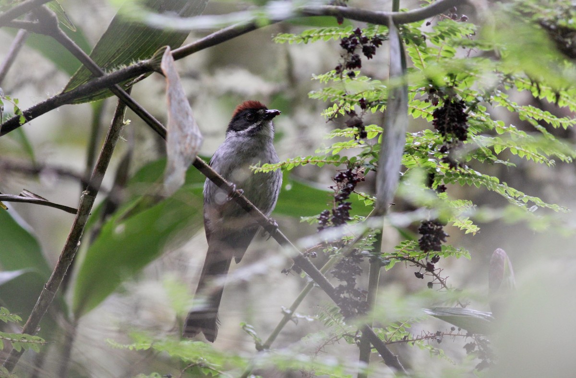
From the camera, how far is the green leaf located at x=135, y=244? [centimeters]
Answer:
The depth is 54.6 centimetres.
Ranking the spot at pixel x=398, y=125 and the bird located at x=227, y=212 by distance from the camera, which comes out farther?
Answer:
That would be the bird located at x=227, y=212.
Tell me whether the spot at pixel x=453, y=105 is closer to the camera than the spot at pixel x=103, y=263. Reply YES or NO.
Answer:
YES.
how far away is the spot at pixel x=243, y=117 from the camera in this shot
[centimeters]
Answer:
Estimated at 61.9 centimetres.
Say how far the bird located at x=227, y=212 is from the green leaf located at x=135, y=244. [centimeters]
Answer:
Around 8.0 centimetres.
what is distance between the spot at pixel x=398, y=125 and the spot at pixel x=243, y=117
[centimeters]
Answer:
Approximately 32.1 centimetres.
